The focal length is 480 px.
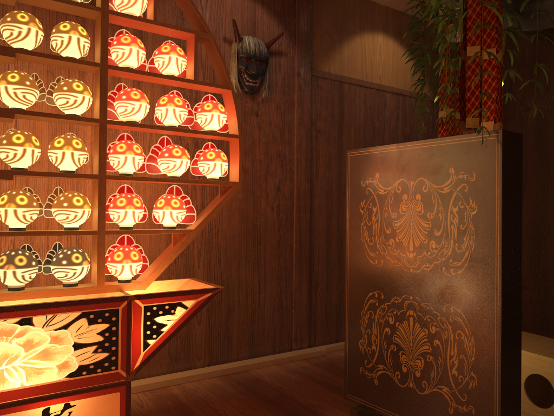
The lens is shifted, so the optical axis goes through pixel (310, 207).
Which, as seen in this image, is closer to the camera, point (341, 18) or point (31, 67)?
point (31, 67)

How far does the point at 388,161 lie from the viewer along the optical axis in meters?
2.12

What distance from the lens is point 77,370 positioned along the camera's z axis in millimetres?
1725

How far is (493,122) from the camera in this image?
5.97 feet

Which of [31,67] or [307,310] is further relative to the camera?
[307,310]

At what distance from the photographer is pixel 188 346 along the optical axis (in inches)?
108

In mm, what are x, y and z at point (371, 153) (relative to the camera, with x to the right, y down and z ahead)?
(280, -250, 2195)

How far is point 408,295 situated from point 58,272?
1389mm

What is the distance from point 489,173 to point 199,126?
1.32 meters

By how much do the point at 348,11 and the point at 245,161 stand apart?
1396 millimetres

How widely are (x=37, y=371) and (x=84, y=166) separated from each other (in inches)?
44.0

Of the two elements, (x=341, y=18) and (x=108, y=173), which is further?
(x=341, y=18)

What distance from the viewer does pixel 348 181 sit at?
90.8 inches

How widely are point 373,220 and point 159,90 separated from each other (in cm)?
141

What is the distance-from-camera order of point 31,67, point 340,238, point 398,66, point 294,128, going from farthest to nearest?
point 398,66 → point 340,238 → point 294,128 → point 31,67

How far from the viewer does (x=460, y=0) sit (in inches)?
83.8

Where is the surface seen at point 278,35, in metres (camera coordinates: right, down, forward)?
(-0.20, -1.08, 2.98)

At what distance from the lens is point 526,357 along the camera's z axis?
7.08 ft

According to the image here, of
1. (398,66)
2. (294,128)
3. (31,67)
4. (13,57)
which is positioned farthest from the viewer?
(398,66)

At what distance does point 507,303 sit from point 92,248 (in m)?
1.62

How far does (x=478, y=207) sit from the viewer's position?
1776 mm

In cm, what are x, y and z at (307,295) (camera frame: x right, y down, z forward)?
(-2, 59, 322)

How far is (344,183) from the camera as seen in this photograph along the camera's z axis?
3425mm
